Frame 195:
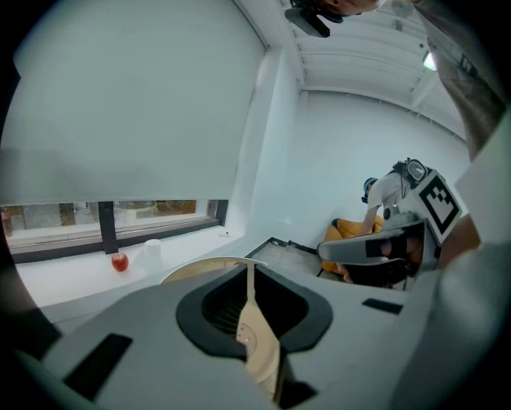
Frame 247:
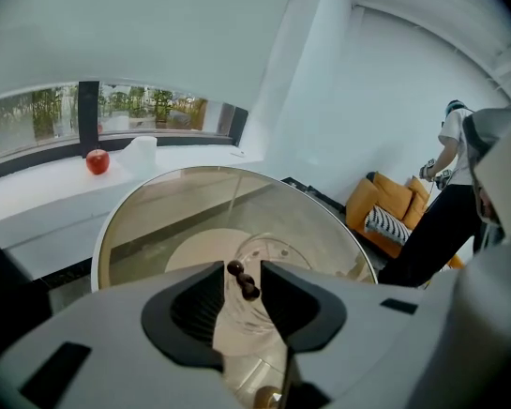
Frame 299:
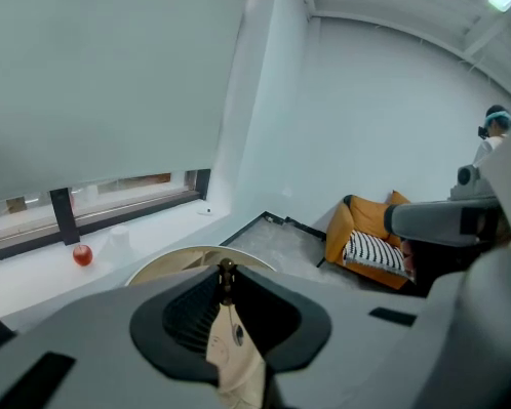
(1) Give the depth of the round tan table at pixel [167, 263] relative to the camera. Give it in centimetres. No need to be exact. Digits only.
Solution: 54
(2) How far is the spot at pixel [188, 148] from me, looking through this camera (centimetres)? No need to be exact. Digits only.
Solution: 76
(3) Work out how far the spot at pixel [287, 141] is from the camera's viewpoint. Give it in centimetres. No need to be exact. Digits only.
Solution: 169
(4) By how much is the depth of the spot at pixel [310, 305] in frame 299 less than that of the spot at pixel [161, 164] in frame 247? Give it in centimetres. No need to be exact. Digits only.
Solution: 41
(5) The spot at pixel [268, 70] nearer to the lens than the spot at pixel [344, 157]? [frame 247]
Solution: Yes.
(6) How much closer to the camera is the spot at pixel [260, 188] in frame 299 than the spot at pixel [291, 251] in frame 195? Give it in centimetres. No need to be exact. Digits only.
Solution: 27
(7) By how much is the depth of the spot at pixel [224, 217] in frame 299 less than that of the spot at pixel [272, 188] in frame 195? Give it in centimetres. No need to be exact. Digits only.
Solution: 32
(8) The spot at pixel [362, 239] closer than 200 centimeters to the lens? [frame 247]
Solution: Yes.
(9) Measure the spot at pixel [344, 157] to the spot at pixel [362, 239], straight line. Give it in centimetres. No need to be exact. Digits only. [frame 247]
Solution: 95
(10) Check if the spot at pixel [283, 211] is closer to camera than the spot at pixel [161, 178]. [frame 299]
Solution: No.
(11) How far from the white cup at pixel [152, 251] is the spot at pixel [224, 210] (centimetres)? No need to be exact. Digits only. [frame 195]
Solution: 75
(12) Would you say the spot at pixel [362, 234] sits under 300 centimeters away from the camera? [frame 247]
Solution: Yes.
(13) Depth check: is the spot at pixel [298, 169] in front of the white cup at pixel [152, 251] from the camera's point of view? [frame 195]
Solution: No.
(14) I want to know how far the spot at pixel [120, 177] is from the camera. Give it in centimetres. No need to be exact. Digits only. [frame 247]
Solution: 32
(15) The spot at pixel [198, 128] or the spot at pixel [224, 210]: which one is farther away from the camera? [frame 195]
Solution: spot at pixel [224, 210]
